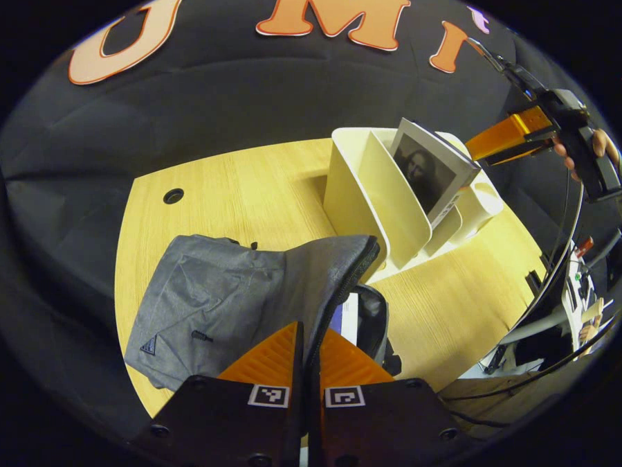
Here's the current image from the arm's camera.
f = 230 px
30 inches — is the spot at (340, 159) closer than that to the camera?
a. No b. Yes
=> b
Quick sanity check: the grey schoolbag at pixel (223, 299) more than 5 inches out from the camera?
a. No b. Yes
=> b
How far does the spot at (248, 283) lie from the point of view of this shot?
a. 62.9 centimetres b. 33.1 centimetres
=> b
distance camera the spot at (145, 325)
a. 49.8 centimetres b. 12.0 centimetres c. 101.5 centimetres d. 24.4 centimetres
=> d
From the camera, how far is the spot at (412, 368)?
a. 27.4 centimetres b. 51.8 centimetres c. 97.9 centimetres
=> a
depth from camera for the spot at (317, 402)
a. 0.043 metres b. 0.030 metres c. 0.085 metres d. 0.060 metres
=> d
